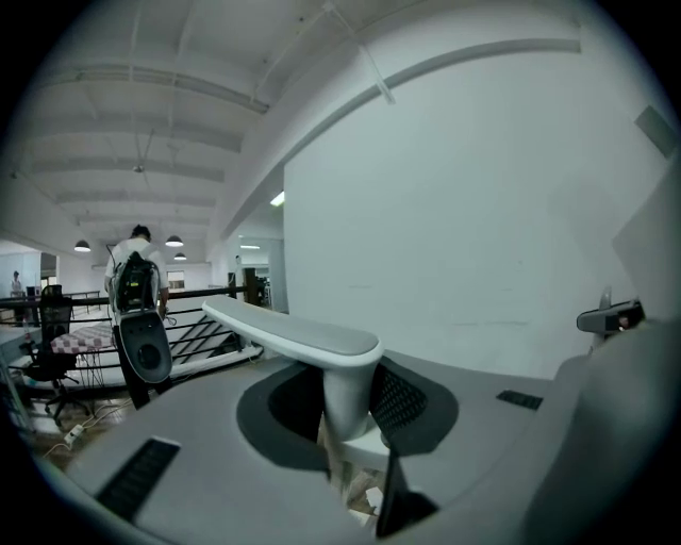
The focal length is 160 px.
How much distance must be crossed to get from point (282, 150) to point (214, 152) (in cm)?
269.1

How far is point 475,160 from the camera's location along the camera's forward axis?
38.9 centimetres

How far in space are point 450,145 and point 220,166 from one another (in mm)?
4303

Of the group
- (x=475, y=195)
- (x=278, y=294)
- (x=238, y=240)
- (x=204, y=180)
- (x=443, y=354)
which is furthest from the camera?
(x=278, y=294)

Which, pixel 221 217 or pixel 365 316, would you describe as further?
pixel 221 217

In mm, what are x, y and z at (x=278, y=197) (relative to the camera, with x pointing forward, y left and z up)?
(3242, 1407, 1631)

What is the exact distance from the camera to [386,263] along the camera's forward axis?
63.6cm

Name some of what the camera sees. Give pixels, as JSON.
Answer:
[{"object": "flat white-and-grey dustpan handle", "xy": [298, 332]}]

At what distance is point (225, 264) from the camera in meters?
4.274

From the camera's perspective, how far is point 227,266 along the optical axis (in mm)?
4112

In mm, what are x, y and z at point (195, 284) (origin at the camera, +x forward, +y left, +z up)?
(5496, 6302, -592)

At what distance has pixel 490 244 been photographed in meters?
0.395

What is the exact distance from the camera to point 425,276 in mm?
539

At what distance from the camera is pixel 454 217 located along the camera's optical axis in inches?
18.16

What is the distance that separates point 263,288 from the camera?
5479 millimetres

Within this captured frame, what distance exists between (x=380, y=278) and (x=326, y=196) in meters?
0.549

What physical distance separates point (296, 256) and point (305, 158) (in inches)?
27.30

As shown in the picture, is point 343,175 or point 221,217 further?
point 221,217
